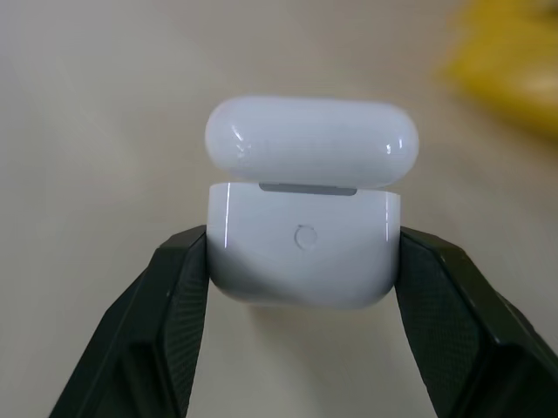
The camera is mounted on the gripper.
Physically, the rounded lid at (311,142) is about 51 millimeters in length.
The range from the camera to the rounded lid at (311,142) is 78 millimeters.
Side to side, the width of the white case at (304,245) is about 49 millimeters.
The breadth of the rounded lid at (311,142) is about 21 millimeters.
